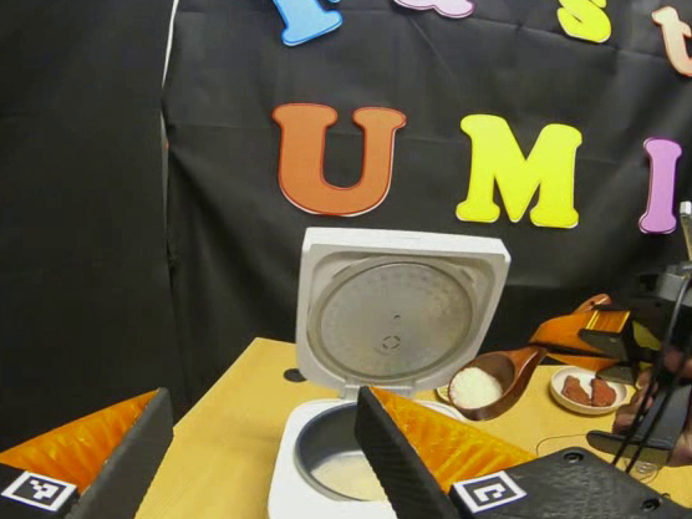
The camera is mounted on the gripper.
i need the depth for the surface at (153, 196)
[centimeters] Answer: The camera is 88.5 cm from the surface at (153, 196).
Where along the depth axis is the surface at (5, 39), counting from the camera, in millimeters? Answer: It's roughly 403 mm from the lens.
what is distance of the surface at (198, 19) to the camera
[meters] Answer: About 0.820 m from the camera.
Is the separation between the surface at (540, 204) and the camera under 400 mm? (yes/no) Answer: no
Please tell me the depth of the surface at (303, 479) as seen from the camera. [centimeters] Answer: Its depth is about 34.1 cm.
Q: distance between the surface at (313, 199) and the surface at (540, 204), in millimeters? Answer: Straight line: 579 mm.
